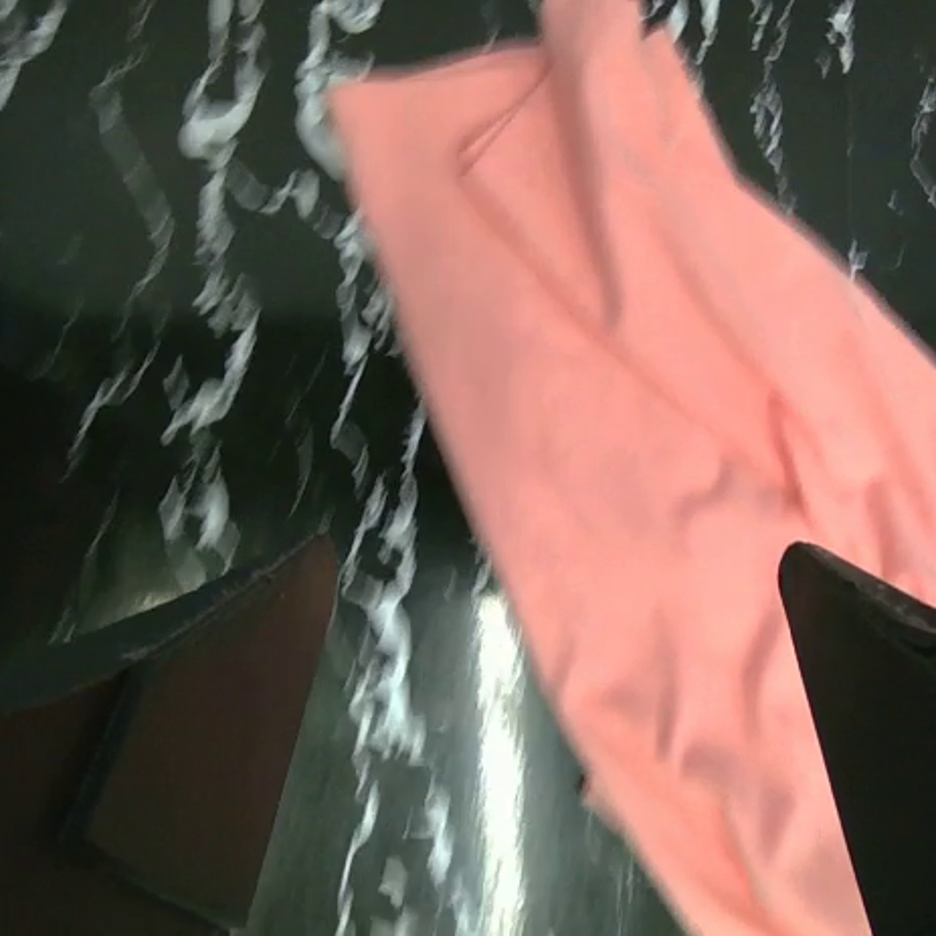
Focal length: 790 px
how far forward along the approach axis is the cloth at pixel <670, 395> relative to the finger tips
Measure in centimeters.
14.7 centimeters.

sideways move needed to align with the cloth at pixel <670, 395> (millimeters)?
43 millimeters right.

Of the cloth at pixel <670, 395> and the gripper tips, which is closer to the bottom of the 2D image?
The gripper tips.

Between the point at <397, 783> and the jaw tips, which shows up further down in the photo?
The point at <397, 783>.

